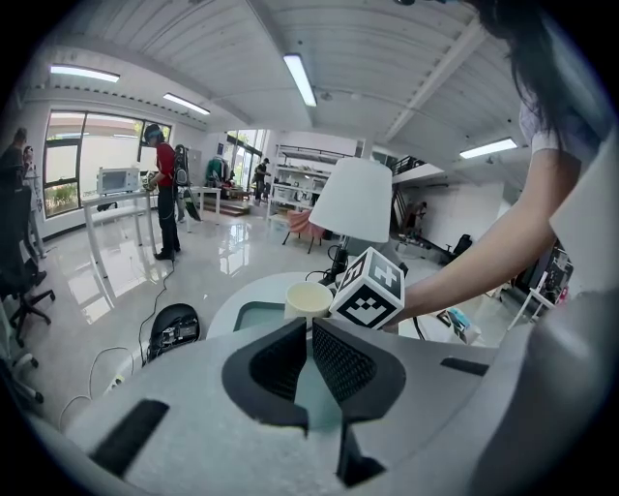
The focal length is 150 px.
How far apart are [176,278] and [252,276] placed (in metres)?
0.80

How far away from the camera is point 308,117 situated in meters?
2.62

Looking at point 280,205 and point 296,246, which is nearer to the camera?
point 296,246

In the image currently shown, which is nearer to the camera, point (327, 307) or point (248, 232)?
point (327, 307)

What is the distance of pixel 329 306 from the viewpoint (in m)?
0.23

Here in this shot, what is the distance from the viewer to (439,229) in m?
4.16

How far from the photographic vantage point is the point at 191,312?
78.0cm

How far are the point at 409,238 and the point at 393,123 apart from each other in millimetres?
3340

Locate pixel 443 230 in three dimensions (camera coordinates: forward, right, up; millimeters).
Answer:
(3951, 4565, 584)

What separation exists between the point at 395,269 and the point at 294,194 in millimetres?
3578

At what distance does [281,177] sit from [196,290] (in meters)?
3.14

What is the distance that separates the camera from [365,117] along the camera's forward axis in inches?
93.83

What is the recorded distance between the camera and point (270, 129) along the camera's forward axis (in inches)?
129.29

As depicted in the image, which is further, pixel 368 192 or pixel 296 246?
pixel 296 246

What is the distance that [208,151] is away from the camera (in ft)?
12.65

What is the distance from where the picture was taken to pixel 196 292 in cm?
108.7

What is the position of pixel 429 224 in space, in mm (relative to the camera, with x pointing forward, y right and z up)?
(4720, 4674, 892)
